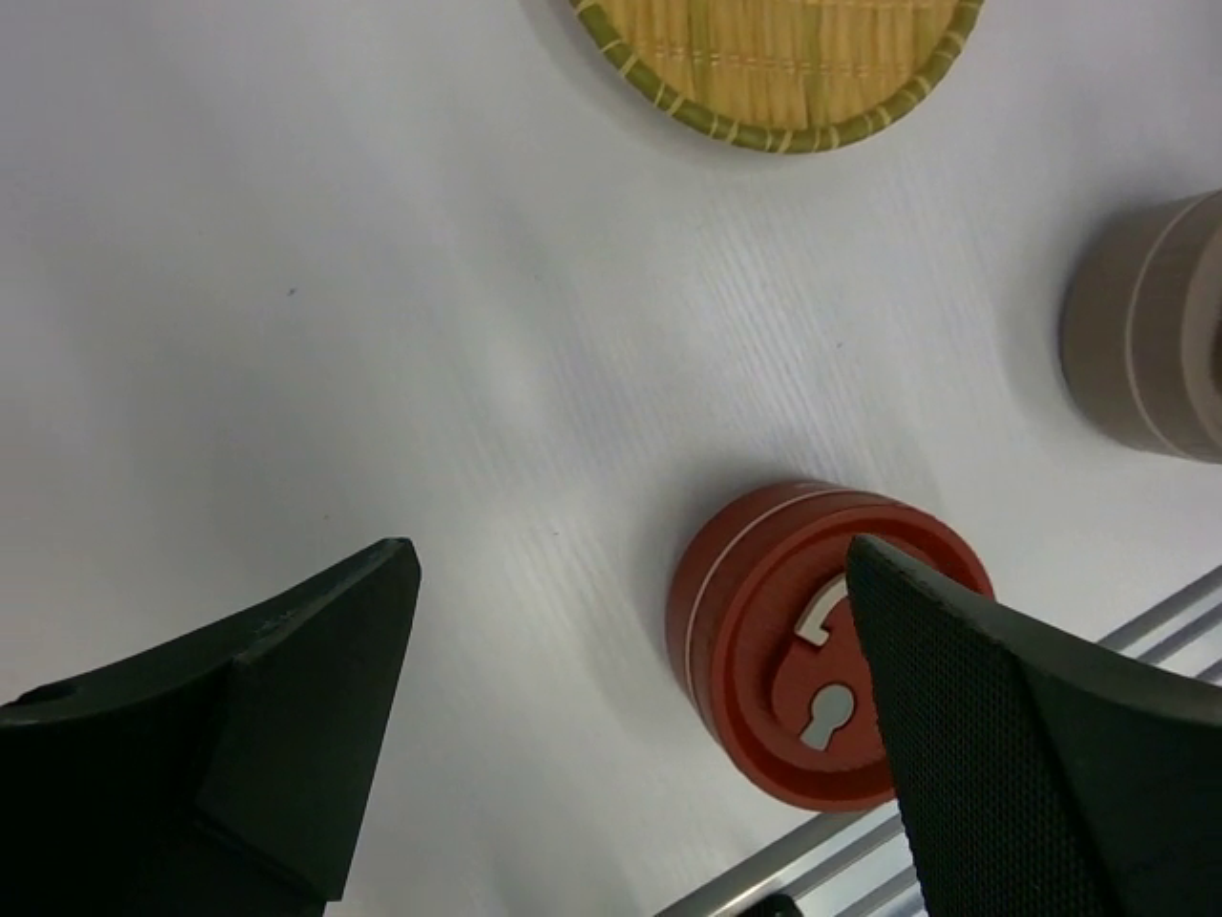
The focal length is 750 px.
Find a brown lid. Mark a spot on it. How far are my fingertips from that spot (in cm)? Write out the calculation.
Where the fingertips would meet: pixel (625, 555), depth: about 14.9 cm
Brown lid: pixel (760, 639), depth: about 26.0 cm
Ahead = object depth - fingertip depth = 26.0 - 14.9 = 11.1 cm
Right of the fingertips: about 4.8 cm
Down from the fingertips: about 4.3 cm
Total distance = sqrt(ahead^2 + right^2 + down^2) = sqrt(11.1^2 + 4.8^2 + 4.3^2) = 12.8 cm
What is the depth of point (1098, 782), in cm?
6.8
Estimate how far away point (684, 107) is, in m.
0.262
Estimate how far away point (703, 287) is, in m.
0.295
